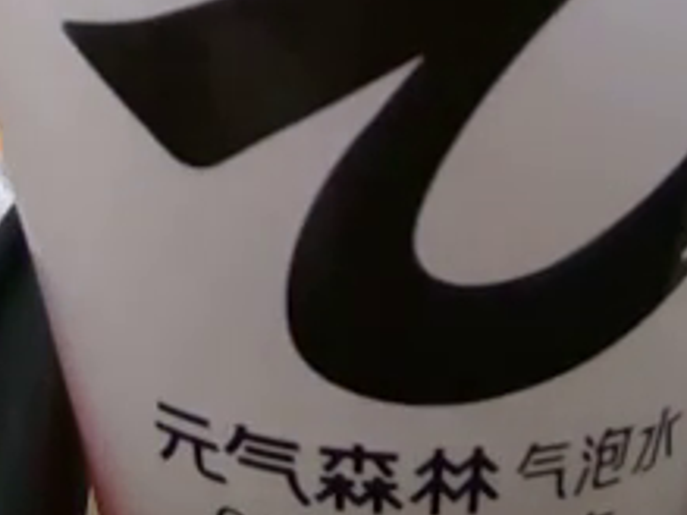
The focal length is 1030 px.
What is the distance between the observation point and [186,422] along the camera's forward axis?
0.246 feet

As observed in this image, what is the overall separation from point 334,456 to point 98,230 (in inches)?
0.90

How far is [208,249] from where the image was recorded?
0.215 ft

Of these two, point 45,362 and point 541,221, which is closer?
point 541,221

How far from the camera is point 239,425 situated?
0.073 meters

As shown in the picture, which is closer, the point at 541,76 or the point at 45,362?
the point at 541,76

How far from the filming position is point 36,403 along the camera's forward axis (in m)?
0.083

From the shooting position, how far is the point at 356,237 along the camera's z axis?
0.064 meters

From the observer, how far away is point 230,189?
0.206 feet

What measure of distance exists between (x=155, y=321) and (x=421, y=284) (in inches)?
0.75

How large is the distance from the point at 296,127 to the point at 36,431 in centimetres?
3.7

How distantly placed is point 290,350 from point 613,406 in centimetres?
2.4

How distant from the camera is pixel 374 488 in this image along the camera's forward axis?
0.075 meters

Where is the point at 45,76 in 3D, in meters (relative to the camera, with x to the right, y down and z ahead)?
(-0.019, -0.011, 0.063)

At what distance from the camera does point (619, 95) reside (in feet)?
0.197

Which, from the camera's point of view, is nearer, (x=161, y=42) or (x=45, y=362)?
(x=161, y=42)

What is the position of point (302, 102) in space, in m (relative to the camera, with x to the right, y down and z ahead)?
(-0.002, -0.009, 0.059)

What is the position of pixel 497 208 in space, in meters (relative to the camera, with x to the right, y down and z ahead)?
(0.009, -0.003, 0.063)

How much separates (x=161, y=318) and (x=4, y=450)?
19 mm

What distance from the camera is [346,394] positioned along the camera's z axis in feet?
0.231
